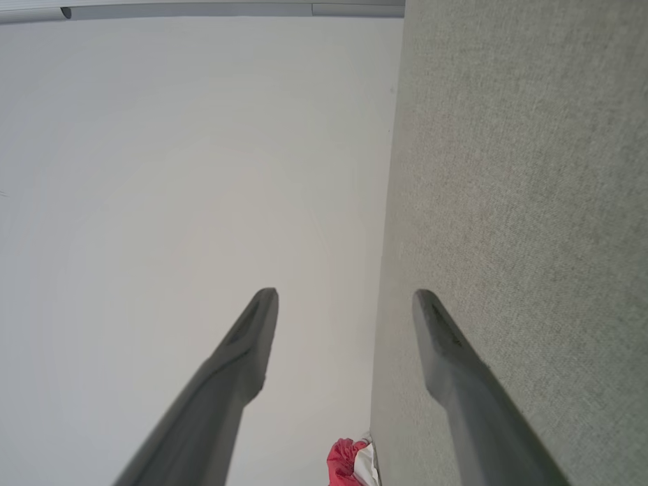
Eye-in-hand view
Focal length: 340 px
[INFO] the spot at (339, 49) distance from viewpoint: 21 inches
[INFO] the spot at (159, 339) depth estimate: 30 inches
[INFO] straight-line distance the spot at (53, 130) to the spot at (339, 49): 18 inches
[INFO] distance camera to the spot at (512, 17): 6 inches
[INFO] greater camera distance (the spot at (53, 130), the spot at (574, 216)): The spot at (53, 130)
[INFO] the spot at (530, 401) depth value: 6 inches
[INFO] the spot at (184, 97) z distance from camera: 21 inches
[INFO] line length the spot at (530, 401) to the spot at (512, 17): 7 inches
